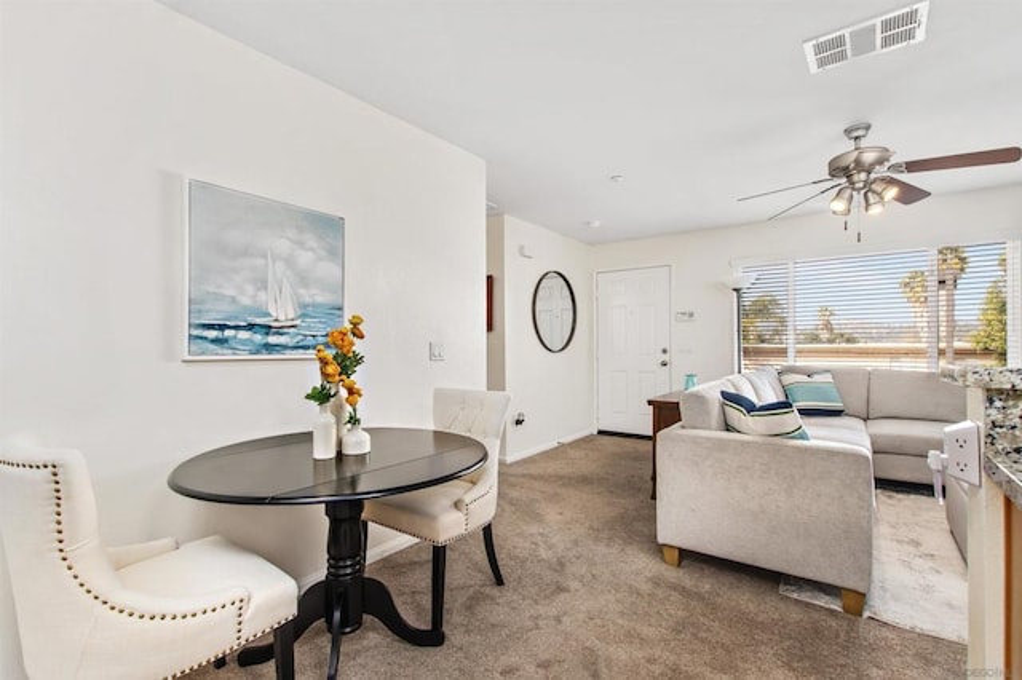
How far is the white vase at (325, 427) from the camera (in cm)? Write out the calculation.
Endpoints: (325, 403), (325, 460)
Actual size ≈ 20.0 cm
Size in pixels = 460 - 403 = 57 px
Focal length ≈ 460 px
Depth = focal length × actual size / size in pixels = 460 × 20.0 / 57 = 161.4 cm
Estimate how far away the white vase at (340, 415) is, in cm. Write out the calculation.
Endpoints: (341, 387), (341, 438)
Actual size ≈ 19.9 cm
Size in pixels = 438 - 387 = 51 px
Depth = focal length × actual size / size in pixels = 460 × 19.9 / 51 = 179.5 cm
